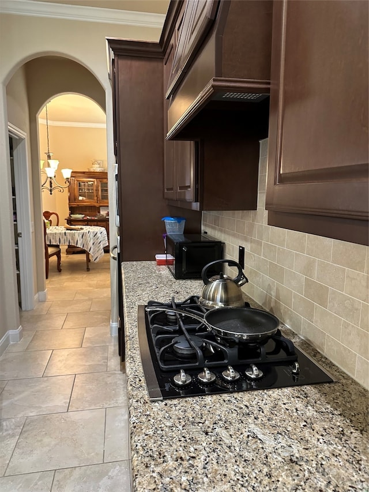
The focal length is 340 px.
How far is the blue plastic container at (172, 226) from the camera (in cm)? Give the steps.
Endpoints: (161, 220), (185, 220)
Actual size ≈ 18.5 cm
Size in the image = 185 − 161 = 24 px
Distance from the camera = focal length × actual size / size in the image = 340 × 18.5 / 24 = 262.1 cm
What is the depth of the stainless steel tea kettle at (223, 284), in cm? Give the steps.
Endpoints: (223, 259), (223, 307)
Actual size ≈ 20.9 cm
Size in the image = 307 − 259 = 48 px
Distance from the camera = focal length × actual size / size in the image = 340 × 20.9 / 48 = 148.0 cm
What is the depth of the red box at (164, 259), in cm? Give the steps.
Endpoints: (155, 259), (174, 259)
Actual size ≈ 14.5 cm
Size in the image = 174 − 155 = 19 px
Distance from the camera = focal length × actual size / size in the image = 340 × 14.5 / 19 = 259.5 cm
